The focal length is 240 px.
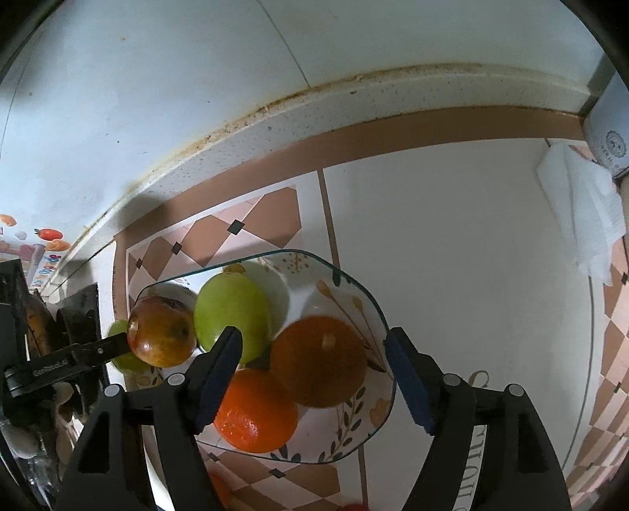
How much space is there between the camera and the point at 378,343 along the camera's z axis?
0.448 ft

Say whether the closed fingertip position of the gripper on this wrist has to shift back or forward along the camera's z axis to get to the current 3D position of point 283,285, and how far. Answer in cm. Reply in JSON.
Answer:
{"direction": "forward", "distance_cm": 4.1}

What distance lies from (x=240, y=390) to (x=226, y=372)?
54 mm

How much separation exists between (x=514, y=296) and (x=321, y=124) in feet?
0.661

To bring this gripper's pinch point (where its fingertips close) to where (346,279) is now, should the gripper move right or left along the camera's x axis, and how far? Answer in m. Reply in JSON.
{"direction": "right", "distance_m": 0.019}

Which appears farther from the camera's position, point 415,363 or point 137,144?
point 137,144

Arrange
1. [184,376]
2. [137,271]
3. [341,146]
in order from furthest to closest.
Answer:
[137,271] > [341,146] > [184,376]

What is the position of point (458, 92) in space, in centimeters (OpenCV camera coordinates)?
(11.9, -14.3, 13.4)

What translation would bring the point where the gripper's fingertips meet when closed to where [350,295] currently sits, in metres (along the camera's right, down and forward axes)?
(0.021, -0.019, 0.016)

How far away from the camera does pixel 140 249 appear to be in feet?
0.847

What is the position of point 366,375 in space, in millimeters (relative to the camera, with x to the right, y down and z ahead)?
(35, 71, 144)

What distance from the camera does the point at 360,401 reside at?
0.143 meters

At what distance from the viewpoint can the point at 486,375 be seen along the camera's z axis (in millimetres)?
130

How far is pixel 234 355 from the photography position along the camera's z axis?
0.100m

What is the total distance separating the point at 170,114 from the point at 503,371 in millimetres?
318

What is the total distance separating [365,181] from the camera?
0.175 m

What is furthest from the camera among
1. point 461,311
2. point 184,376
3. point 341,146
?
point 341,146

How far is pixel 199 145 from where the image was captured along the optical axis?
180 mm

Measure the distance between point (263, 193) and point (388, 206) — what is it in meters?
0.105

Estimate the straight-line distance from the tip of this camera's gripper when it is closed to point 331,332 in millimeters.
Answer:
10

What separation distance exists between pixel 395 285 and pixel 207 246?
17.1cm

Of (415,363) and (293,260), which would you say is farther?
(293,260)

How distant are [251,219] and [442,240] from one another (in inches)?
6.08

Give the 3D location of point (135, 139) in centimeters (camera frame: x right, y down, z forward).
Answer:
(-15.4, -11.0, 14.6)

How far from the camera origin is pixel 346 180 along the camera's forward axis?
7.08 inches

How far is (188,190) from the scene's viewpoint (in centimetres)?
23.2
